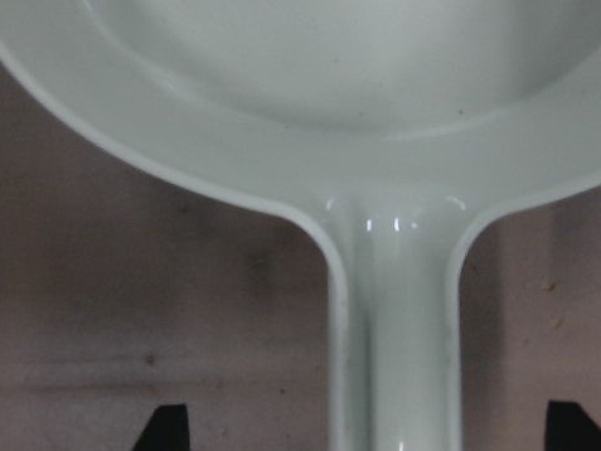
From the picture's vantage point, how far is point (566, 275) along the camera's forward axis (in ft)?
0.671

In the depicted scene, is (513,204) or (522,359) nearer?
(513,204)

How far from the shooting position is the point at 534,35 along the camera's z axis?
18.4cm

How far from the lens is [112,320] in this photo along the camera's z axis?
20.8cm

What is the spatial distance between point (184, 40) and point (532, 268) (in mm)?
141

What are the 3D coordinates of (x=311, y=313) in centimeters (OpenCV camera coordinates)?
(0.4, 3.1, 20.8)

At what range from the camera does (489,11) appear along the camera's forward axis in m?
0.183

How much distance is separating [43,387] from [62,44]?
0.408ft

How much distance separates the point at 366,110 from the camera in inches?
7.51

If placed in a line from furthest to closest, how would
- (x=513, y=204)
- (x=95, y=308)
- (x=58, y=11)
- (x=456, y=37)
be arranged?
(x=95, y=308) > (x=456, y=37) > (x=58, y=11) > (x=513, y=204)

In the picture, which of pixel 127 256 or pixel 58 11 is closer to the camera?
pixel 58 11

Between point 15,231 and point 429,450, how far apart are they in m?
0.150

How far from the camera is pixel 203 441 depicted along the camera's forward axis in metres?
0.218

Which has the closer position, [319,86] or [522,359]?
[319,86]

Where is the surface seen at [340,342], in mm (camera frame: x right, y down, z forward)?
(9, 27, 135)

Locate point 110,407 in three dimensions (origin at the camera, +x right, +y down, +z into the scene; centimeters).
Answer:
(-6.8, 6.5, 21.5)

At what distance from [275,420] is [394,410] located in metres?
0.090

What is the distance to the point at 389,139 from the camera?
191mm

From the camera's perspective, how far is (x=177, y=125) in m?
0.169

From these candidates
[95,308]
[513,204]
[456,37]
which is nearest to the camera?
[513,204]

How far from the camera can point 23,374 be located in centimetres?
21.3

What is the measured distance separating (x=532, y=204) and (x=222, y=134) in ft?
0.304

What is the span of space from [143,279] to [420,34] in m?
0.124
